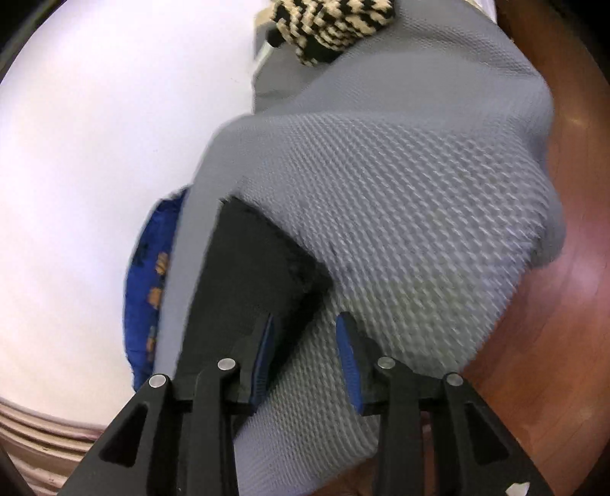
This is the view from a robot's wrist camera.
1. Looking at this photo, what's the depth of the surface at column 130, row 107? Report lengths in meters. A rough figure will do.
The surface at column 130, row 107 sits about 0.38 m away.
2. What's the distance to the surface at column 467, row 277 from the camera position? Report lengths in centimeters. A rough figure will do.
7 cm, roughly.
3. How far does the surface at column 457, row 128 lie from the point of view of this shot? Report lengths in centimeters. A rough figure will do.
That's 9 cm.
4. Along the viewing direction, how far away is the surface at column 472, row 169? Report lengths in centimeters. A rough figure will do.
The surface at column 472, row 169 sits about 8 cm away.
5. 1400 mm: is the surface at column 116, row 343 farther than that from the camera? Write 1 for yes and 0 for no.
0
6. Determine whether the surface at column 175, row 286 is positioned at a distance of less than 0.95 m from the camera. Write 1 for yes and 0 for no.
1
